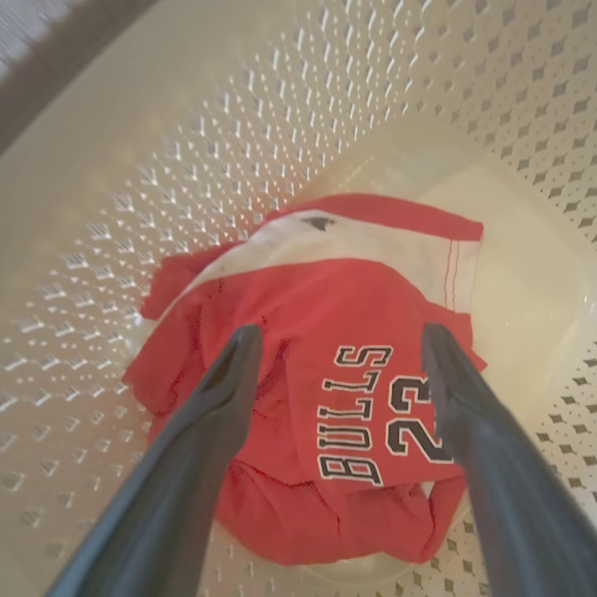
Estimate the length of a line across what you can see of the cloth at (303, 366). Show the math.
Physical size ≈ 17.7 cm
Opposite edges: (302, 204), (306, 562)
Size in pixels = sqrt((306 - 302)^2 + (562 - 204)^2) = 358 px
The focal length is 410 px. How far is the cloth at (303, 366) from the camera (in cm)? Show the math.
Depth = focal length * physical size / size in pixels = 410 * 17.7 / 358 = 20.3 cm
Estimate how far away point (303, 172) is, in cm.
22.3
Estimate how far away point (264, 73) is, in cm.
15.2
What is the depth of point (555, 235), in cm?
24.9
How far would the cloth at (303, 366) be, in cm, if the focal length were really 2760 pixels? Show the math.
Depth = focal length * physical size / size in pixels = 2760 * 17.7 / 358 = 136.5 cm
